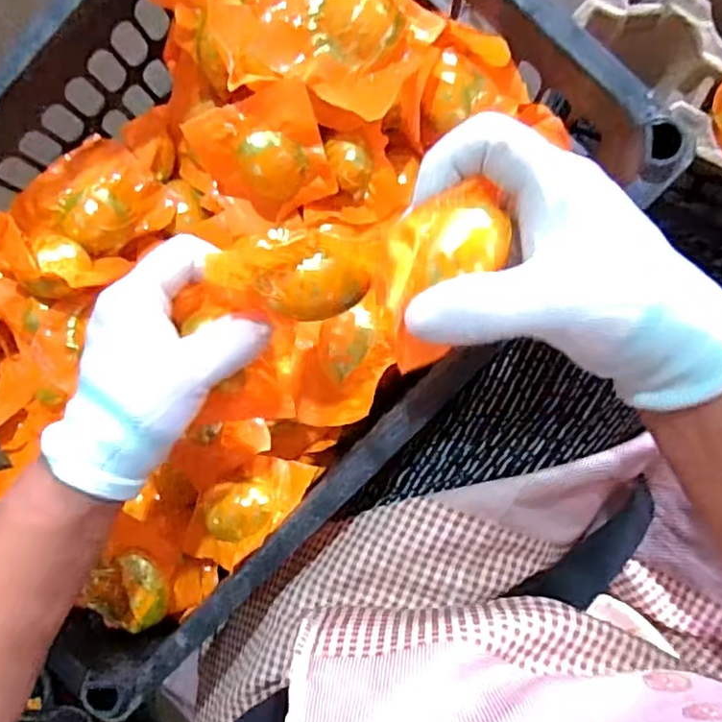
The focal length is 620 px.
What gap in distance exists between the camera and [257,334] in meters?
0.306

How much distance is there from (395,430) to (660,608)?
204 millimetres

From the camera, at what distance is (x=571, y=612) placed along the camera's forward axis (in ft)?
0.914

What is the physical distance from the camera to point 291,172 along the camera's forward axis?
383 mm

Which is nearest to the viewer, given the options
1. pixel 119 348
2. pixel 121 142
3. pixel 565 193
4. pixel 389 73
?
pixel 565 193

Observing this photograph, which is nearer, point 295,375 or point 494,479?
point 494,479

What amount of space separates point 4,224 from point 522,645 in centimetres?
37.5

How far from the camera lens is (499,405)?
0.334 m

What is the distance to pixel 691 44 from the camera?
1.588 ft

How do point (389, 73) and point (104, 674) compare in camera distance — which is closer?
point (104, 674)

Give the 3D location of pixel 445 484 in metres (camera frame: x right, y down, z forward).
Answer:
(0.045, 0.070, 0.344)

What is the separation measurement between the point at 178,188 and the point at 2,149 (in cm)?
11.6

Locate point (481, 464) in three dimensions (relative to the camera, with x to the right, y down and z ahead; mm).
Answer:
(64, 57, 337)

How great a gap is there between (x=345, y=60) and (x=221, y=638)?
1.237 ft

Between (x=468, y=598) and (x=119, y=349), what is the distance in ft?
0.731

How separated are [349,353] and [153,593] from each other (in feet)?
0.606

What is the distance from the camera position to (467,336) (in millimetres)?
250

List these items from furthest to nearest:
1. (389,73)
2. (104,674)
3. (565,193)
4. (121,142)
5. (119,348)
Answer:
(121,142), (389,73), (104,674), (119,348), (565,193)

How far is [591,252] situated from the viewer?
249 mm

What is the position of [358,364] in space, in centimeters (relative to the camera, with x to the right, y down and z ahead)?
(-0.3, 0.4, 36.7)

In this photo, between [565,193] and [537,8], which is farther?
[537,8]

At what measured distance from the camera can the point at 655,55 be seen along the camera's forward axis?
567 millimetres

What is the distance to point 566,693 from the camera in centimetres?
23.6
